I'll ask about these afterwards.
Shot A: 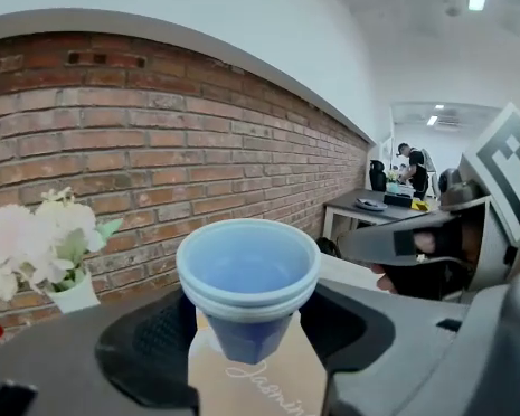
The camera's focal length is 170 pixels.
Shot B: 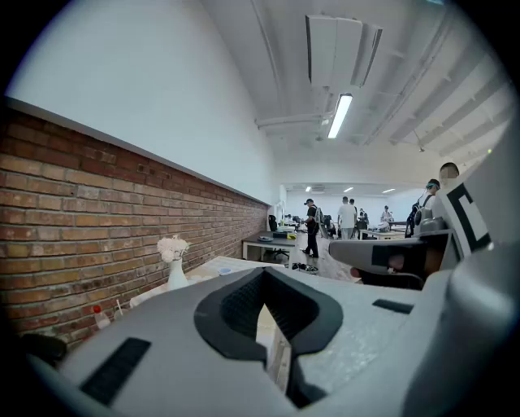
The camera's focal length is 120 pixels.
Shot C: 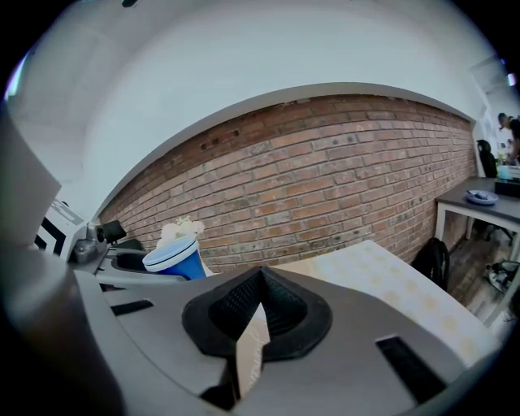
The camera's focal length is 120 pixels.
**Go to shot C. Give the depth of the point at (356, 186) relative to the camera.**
about 19.8 inches

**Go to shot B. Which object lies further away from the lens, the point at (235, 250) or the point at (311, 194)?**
the point at (311, 194)

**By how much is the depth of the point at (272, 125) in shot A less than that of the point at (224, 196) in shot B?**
24.9 inches

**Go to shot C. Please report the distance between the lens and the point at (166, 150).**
about 21.8 inches

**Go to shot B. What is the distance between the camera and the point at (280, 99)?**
about 68.9 inches

